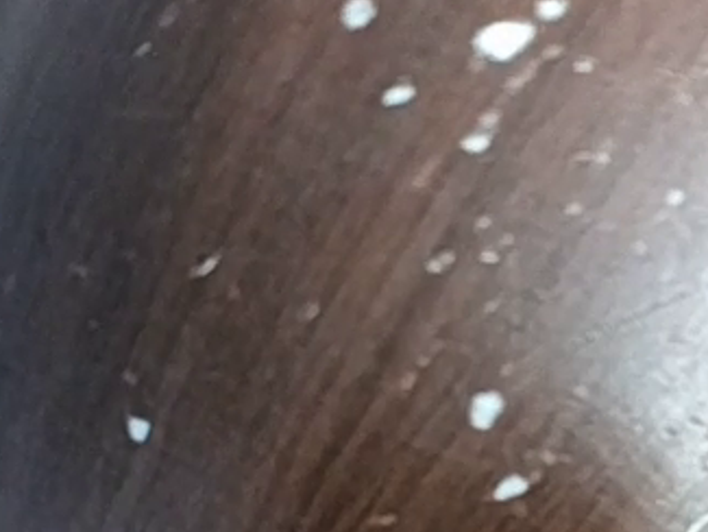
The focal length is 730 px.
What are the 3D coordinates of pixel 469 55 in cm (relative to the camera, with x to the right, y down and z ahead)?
(1.2, -2.2, 7.5)

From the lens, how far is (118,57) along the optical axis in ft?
0.264

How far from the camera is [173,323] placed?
0.273ft

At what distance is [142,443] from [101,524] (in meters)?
0.014

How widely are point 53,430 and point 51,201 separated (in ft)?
0.095

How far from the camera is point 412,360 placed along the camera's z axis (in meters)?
0.080

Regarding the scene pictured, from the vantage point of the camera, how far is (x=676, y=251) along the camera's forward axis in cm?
7.4

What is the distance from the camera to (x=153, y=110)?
8.1 centimetres

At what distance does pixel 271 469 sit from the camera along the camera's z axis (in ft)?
0.274

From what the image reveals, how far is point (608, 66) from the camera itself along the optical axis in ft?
0.239

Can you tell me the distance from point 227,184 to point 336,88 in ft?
0.052

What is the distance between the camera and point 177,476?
86 millimetres

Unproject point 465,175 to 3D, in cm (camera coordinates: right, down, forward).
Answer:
(1.2, -1.0, 7.7)

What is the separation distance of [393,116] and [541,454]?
0.041 meters

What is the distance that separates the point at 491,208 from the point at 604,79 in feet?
0.061

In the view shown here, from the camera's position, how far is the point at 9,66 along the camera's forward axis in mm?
83

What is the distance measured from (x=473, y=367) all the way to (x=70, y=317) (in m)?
0.048

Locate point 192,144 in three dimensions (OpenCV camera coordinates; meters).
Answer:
(-0.018, -0.014, 0.080)
